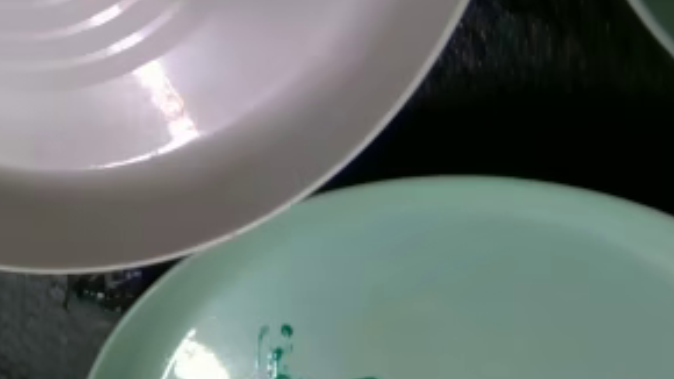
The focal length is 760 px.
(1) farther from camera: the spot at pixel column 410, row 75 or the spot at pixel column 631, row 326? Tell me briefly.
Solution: The farther one is the spot at pixel column 631, row 326.
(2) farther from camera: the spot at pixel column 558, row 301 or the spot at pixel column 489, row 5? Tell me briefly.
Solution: The farther one is the spot at pixel column 558, row 301.
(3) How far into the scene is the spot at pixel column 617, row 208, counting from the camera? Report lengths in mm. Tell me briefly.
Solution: About 157 mm.
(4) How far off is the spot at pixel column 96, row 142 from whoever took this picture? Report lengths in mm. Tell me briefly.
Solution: Roughly 167 mm.
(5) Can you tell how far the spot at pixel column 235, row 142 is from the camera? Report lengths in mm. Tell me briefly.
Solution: I'd estimate 161 mm.
